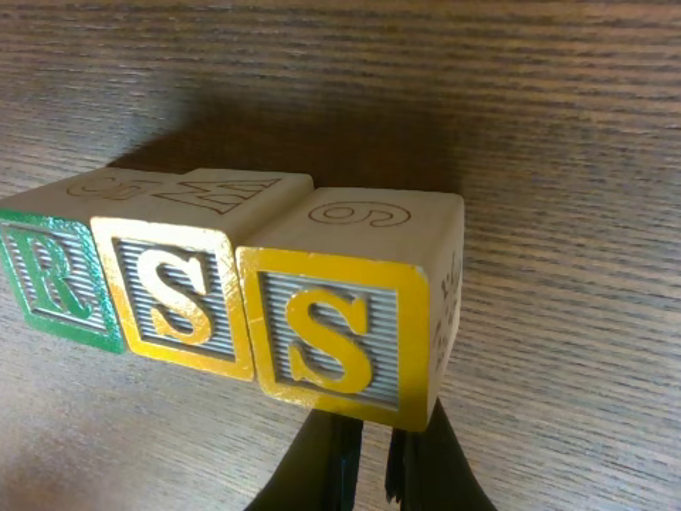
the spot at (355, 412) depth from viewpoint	76 millimetres
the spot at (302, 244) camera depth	70 millimetres
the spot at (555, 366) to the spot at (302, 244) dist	61 millimetres
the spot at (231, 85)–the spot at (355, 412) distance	69 millimetres
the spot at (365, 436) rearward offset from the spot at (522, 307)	33 millimetres
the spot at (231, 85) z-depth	95 millimetres
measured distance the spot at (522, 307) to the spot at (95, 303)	85 millimetres
